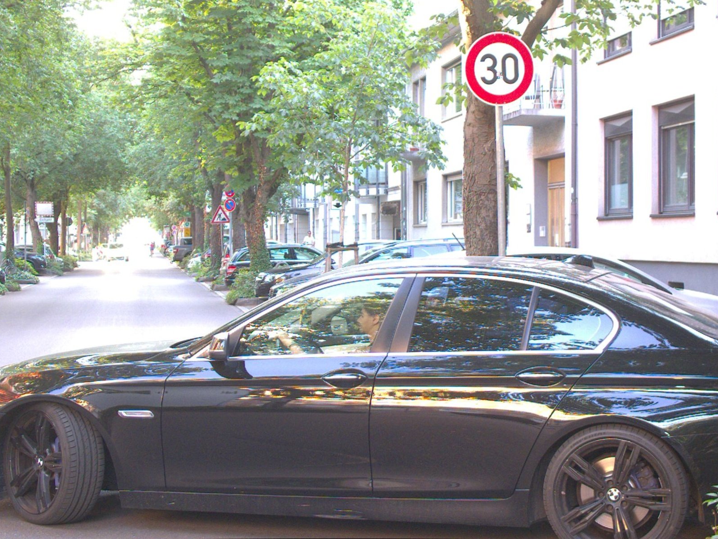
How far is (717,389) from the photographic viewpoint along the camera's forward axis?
734 centimetres

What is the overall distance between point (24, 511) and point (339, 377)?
2022mm

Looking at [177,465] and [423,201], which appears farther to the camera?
[423,201]

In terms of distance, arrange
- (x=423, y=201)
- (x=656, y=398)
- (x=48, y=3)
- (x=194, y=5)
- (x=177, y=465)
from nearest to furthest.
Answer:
(x=656, y=398) → (x=177, y=465) → (x=48, y=3) → (x=194, y=5) → (x=423, y=201)

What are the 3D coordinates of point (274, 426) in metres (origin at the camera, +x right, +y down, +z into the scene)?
(-0.42, 0.77, 7.58)

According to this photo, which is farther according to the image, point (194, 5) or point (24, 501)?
point (194, 5)

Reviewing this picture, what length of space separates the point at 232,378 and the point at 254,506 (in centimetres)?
65

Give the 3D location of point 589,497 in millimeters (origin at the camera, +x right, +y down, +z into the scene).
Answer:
(1117, 1096, 7475)

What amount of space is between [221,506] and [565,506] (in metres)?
1.76

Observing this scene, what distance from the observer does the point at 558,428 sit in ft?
24.6

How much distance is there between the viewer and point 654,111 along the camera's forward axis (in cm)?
2754

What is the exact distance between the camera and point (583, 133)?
1266 inches

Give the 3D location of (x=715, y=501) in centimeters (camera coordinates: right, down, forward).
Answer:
(164, 106, 713)

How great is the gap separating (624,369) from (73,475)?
282 cm

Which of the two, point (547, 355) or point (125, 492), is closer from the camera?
point (547, 355)

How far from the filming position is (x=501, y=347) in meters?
9.04

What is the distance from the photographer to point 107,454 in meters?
7.97

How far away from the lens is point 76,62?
142 feet

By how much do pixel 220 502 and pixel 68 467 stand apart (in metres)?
0.89

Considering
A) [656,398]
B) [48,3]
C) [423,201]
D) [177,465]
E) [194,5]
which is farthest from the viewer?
[423,201]

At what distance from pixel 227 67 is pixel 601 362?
111 ft

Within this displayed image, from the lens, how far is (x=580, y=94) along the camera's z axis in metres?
32.2

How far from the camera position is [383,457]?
24.8 feet
